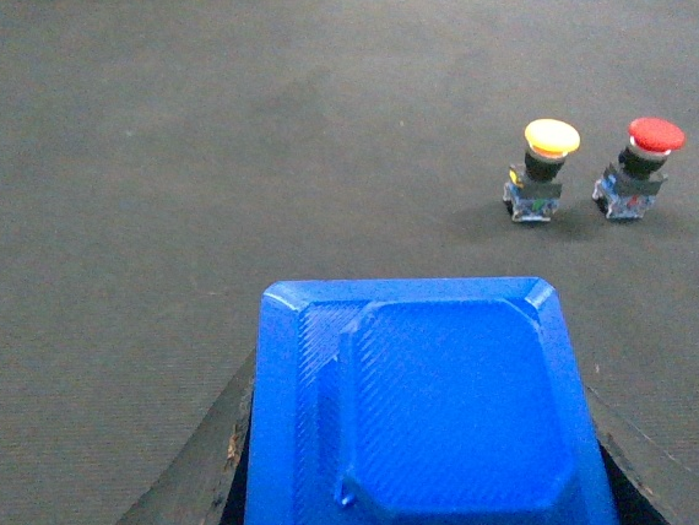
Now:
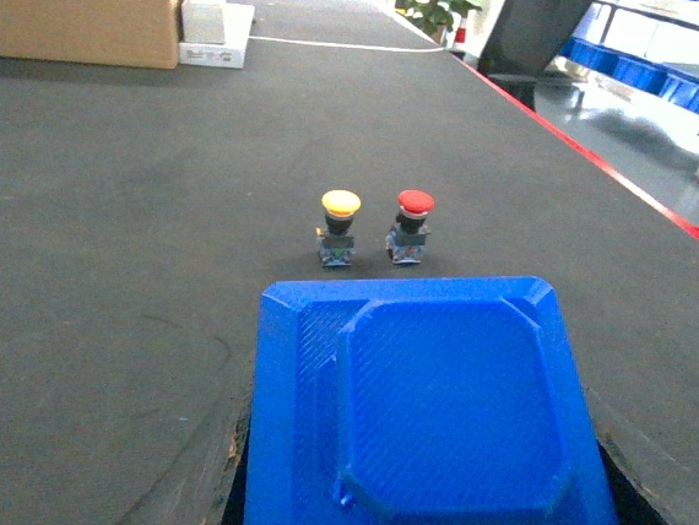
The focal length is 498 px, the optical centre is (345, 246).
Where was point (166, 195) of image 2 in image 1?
[303, 127]
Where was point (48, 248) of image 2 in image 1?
[179, 195]
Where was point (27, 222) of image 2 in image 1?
[153, 162]
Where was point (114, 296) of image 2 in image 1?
[262, 258]
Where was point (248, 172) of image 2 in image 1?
[394, 95]
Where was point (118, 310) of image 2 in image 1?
[269, 279]
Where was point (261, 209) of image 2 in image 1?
[420, 143]
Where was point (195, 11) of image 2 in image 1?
out of view
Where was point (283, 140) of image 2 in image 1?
[428, 54]
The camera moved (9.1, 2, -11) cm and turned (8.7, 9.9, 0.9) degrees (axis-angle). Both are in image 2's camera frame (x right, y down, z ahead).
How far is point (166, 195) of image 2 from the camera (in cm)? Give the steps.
In image 1: (303, 127)
Lens distortion: small
Corrected for the turn = (303, 127) rotated by (-8.7, -9.9, -0.9) degrees = (215, 204)
Disparity in x = 215 - 166 = 49 px
Pixels from centre = 215 - 345 = -130 px
Depth = (focal length · move right - pixels from centre · move ahead) / disparity = (498 · 9.1 - (-130) · (-11)) / 49 = (4531.8 - 1430) / 49 = 3101.8 / 49 = 63.3 cm
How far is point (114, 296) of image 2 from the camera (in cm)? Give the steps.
In image 1: (262, 258)
Lens distortion: small
Corrected for the turn = (262, 258) rotated by (-8.7, -9.9, -0.9) degrees = (169, 339)
Disparity in x = 169 - 114 = 55 px
Pixels from centre = 169 - 345 = -176 px
Depth = (focal length · move right - pixels from centre · move ahead) / disparity = (498 · 9.1 - (-176) · (-11)) / 55 = (4531.8 - 1936) / 55 = 2595.8 / 55 = 47.2 cm
